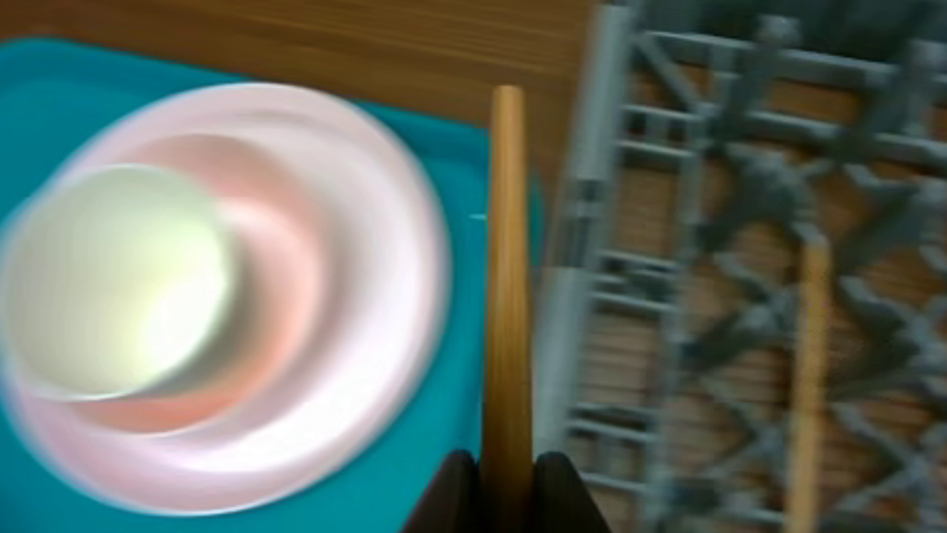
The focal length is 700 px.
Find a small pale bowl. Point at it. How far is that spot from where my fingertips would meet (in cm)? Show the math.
Where the fingertips would meet: pixel (501, 491), depth: about 9.5 cm
Small pale bowl: pixel (116, 272), depth: about 21.5 cm
Forward = object depth - fingertip depth = 21.5 - 9.5 = 12.0 cm
Right of the fingertips: about -12.0 cm
Down from the fingertips: about -2.4 cm
Straight-line distance = sqrt(forward^2 + right^2 + down^2) = sqrt(12.0^2 + (-12.0)^2 + (-2.4)^2) = 17.1 cm
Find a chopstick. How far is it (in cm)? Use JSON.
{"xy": [815, 264], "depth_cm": 28.6}
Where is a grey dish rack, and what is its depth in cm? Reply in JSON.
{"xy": [730, 22], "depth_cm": 31.6}
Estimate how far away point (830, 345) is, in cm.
28.5
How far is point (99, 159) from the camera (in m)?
0.312
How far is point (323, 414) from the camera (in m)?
0.280
